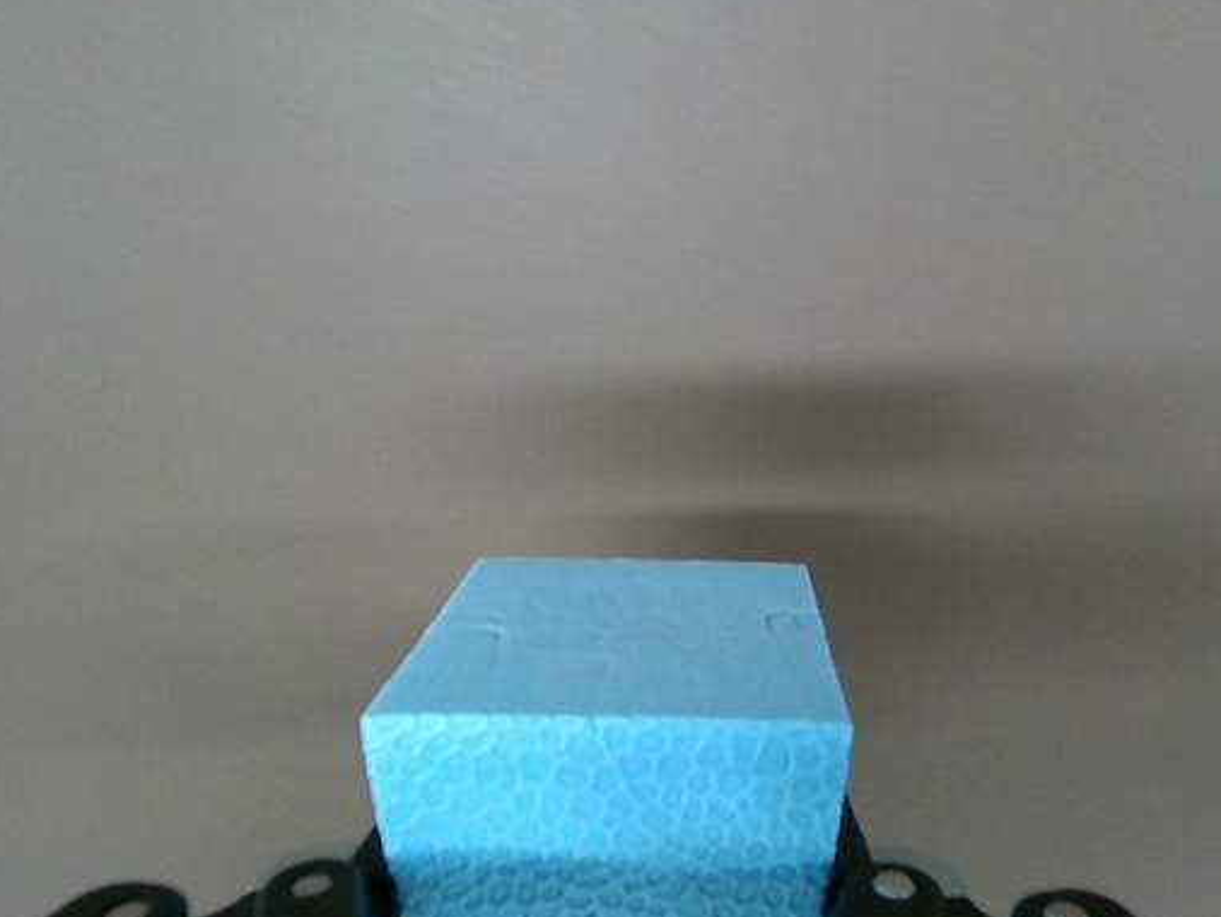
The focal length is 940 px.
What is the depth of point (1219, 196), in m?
0.27
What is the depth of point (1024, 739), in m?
0.31
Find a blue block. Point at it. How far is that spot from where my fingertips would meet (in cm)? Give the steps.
Where the fingertips would meet: at (629, 796), depth: about 16.4 cm
Blue block: at (609, 751), depth: about 12.5 cm
Ahead = object depth - fingertip depth = 12.5 - 16.4 = -3.9 cm
Right of the fingertips: about 0.0 cm
Down from the fingertips: about -2.1 cm
Total distance = sqrt(ahead^2 + right^2 + down^2) = sqrt((-3.9)^2 + 0.0^2 + (-2.1)^2) = 4.4 cm
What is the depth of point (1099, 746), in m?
0.31
